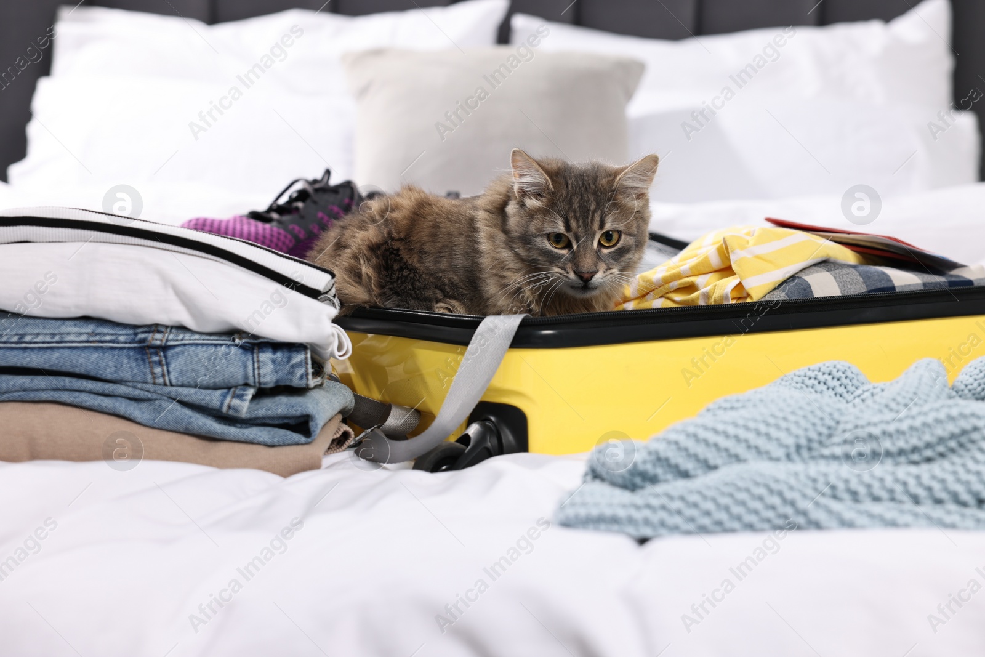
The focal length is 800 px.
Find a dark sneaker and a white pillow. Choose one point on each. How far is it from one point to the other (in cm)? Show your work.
Dark sneaker: at (308, 210), depth ≈ 75.1 cm
White pillow: at (806, 148), depth ≈ 107.4 cm
Offset in the image plane ≈ 61.1 cm
Depth offset = 107.4 − 75.1 = 32.3 cm
Total distance = √(offset in the image plane² + depth offset²) = √(61.1² + 32.3²) = 69.1 cm
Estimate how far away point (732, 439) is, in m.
0.37
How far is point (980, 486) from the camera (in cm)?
34.7
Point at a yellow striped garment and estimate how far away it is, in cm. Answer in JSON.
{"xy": [732, 267], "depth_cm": 57.3}
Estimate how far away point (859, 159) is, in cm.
107.0
